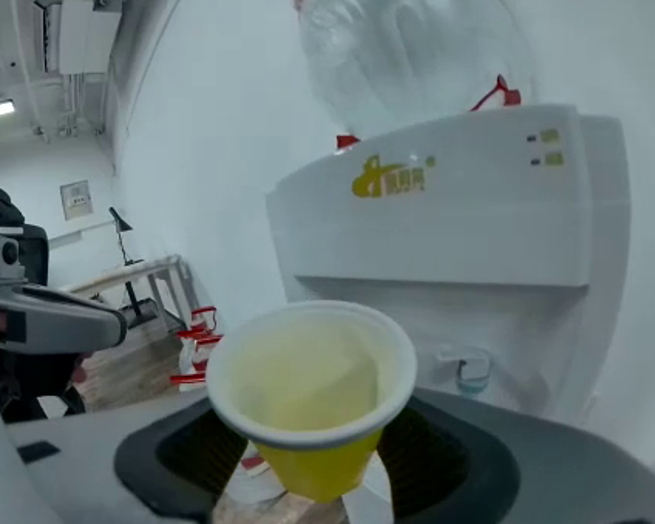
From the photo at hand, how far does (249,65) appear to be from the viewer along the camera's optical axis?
531 millimetres

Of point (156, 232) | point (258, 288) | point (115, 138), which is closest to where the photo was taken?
point (258, 288)

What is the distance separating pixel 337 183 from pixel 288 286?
13.5 cm

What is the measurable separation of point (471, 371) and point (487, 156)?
153 mm

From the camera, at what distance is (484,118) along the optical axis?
0.10 m

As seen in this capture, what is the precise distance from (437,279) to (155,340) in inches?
86.11

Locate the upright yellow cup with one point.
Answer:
(312, 388)

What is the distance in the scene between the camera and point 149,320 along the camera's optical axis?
6.659 ft

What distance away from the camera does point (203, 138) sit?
0.77 m

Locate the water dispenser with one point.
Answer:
(468, 226)

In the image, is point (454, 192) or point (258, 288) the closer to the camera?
point (454, 192)

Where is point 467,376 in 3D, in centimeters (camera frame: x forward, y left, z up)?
(15.9, -11.2, -9.0)

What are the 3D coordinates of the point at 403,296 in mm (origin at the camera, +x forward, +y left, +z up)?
(189, -64, -28)

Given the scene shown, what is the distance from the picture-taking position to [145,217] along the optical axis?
1616 millimetres

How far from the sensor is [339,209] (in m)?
0.18

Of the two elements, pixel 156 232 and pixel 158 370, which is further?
pixel 156 232

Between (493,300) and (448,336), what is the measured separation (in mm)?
52

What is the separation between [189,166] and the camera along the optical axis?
88.9 centimetres

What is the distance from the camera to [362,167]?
0.16m
